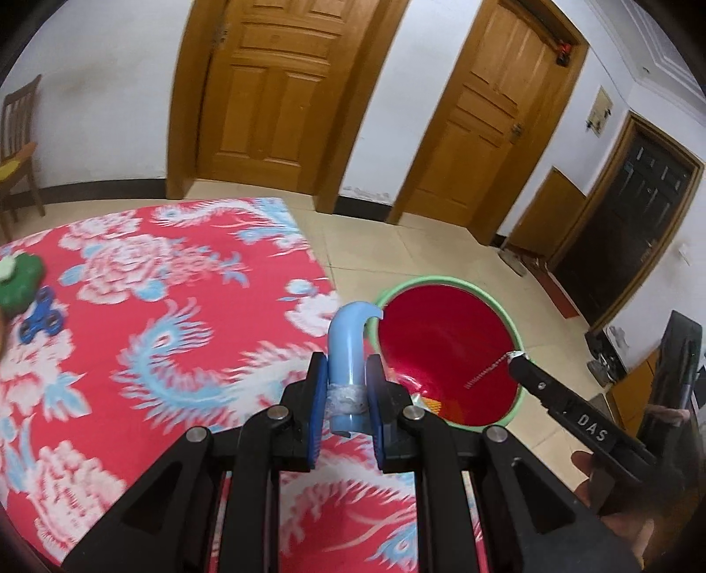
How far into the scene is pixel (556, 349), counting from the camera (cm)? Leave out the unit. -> 133.6
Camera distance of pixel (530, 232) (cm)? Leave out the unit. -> 195.7
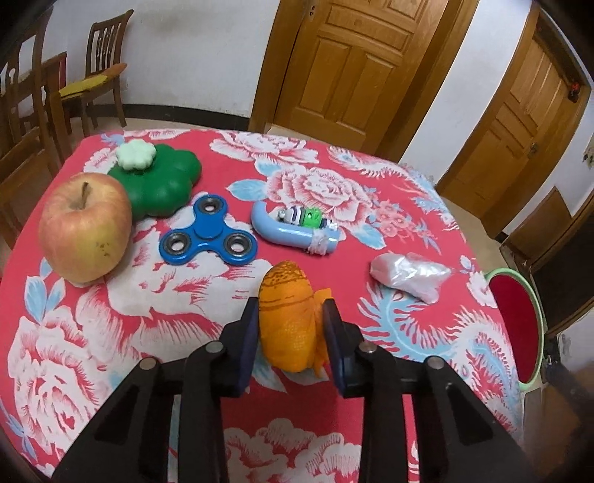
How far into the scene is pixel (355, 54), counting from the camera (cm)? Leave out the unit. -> 101.3
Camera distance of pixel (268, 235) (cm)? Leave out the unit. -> 17.0
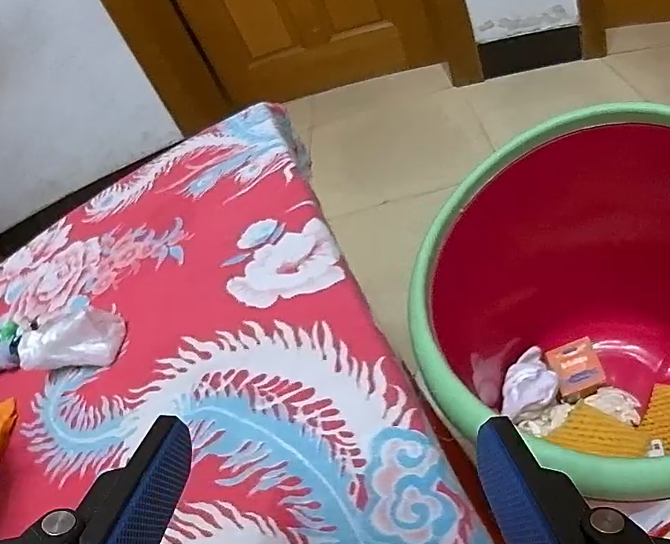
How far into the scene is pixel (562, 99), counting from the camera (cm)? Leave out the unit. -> 122.0
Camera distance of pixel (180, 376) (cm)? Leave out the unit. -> 23.9
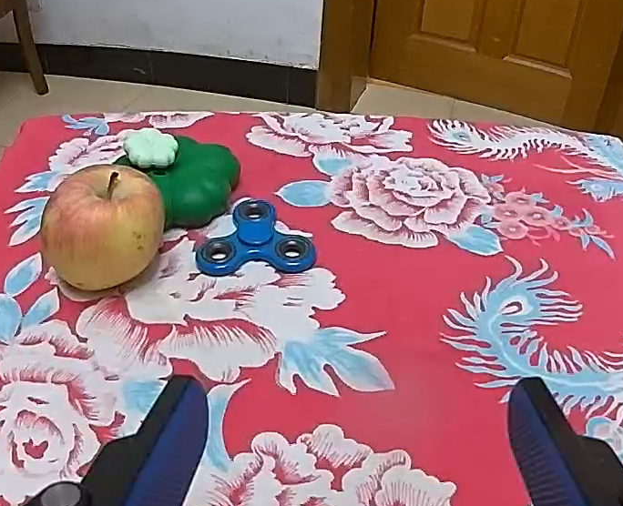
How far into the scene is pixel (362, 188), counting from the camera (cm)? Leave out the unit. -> 40.5
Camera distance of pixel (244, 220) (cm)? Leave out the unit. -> 36.2
